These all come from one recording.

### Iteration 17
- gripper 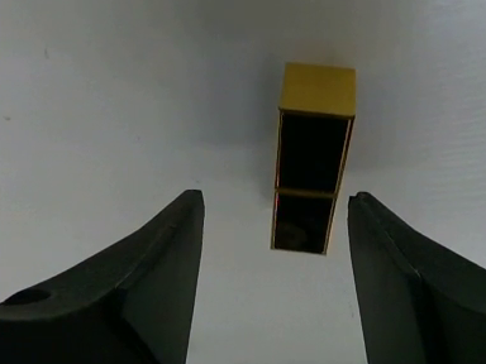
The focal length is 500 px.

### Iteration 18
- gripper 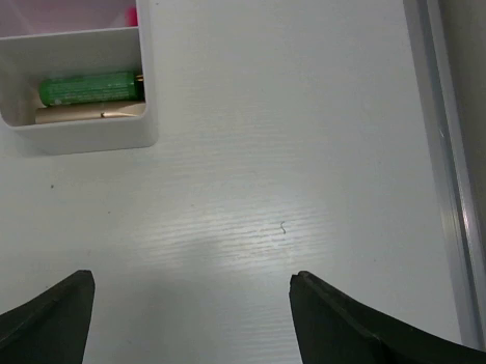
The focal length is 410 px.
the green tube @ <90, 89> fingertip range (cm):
19.0
